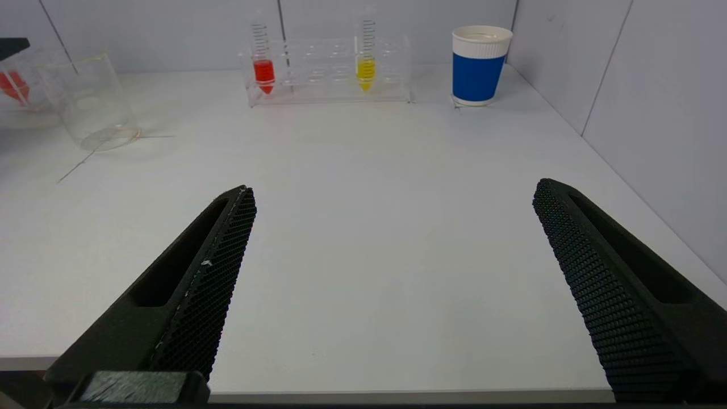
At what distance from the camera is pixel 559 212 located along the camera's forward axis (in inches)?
4.27

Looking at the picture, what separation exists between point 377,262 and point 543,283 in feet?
0.405

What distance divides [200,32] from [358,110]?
13.68 inches

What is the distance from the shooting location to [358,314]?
25.2cm

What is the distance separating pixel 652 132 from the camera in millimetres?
329

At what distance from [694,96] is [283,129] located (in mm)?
411

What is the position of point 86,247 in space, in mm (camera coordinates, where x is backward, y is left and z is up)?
(-312, 239, -32)

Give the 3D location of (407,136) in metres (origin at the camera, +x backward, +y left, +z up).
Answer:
(-0.454, -0.050, 0.090)

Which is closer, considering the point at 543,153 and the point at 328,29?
the point at 543,153

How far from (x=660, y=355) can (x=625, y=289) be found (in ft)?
0.047

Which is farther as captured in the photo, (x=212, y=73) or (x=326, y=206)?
(x=212, y=73)

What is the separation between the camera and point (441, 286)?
0.270 m

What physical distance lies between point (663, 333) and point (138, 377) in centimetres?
9.5

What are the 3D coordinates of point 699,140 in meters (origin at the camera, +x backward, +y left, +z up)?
(-0.282, -0.256, 0.053)

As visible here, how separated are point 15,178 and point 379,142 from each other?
40.5 centimetres

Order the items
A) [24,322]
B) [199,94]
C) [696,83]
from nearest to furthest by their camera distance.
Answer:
[24,322] < [696,83] < [199,94]

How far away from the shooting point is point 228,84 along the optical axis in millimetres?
613

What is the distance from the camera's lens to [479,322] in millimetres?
244

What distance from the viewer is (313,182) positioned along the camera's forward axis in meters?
0.381

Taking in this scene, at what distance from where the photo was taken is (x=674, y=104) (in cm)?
30.4

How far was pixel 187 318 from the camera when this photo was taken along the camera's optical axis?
0.078 m

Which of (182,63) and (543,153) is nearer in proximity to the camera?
(543,153)

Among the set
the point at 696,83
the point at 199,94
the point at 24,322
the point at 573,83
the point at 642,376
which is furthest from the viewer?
the point at 199,94
